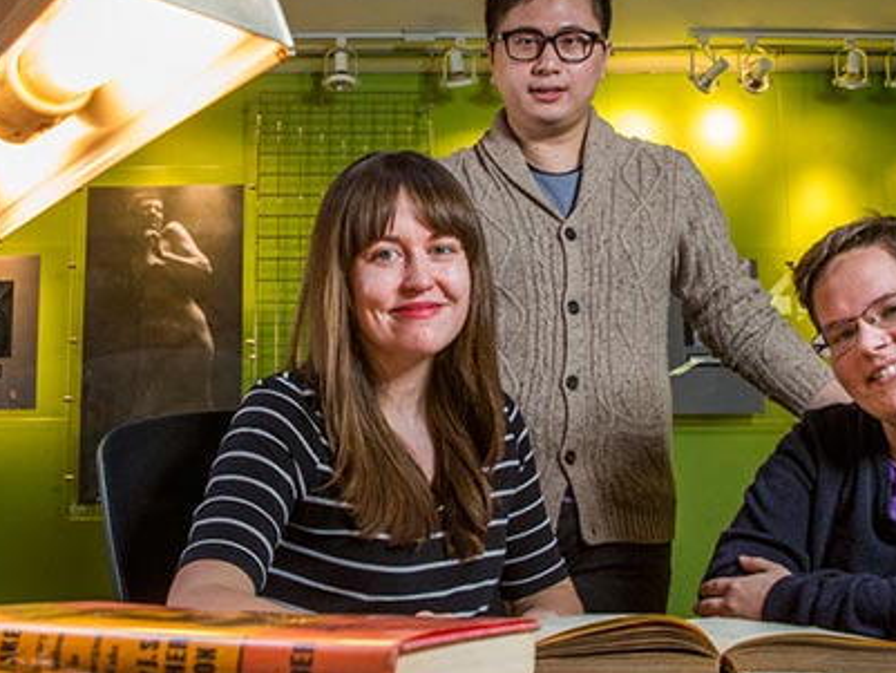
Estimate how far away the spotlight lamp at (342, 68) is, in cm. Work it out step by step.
Opposite edges: (338, 36), (338, 93)
Actual span ≈ 19.0 cm
Apparent span = 93 - 36 = 57 px
Focal length ≈ 1140 px
Distance = focal length × actual span / apparent span = 1140 × 19.0 / 57 = 380.0 cm
